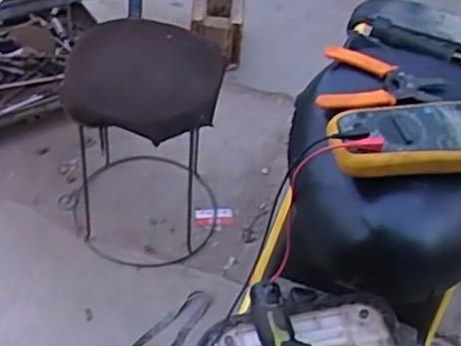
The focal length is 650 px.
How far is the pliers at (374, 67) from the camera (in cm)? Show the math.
Edge pixels: (328, 58), (443, 80)
True size across the line of sight ≈ 14.0 cm
Size in the image = √((443 - 328)² + (80 - 58)²) = 117 px
Distance from the camera = focal length × true size / size in the image = 650 × 14.0 / 117 = 77.8 cm
